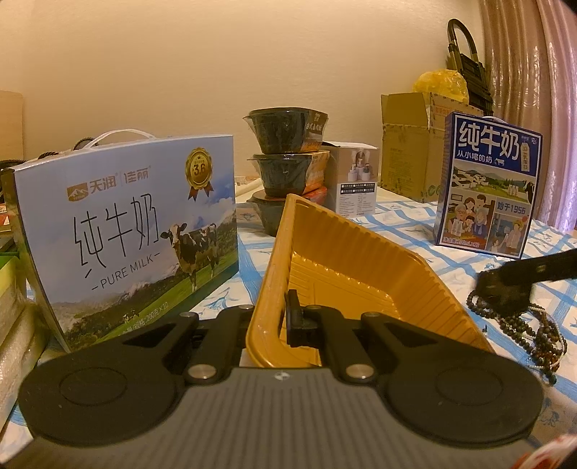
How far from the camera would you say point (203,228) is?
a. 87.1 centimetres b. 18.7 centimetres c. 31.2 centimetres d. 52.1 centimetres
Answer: c
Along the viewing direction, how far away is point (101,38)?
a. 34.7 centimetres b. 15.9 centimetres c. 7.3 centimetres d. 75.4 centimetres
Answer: d
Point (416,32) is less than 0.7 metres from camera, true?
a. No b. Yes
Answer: a
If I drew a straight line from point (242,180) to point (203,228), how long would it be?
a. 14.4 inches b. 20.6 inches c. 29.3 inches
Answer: c
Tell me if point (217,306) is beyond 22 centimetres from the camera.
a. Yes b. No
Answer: a
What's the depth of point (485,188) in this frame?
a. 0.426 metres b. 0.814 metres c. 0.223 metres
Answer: a
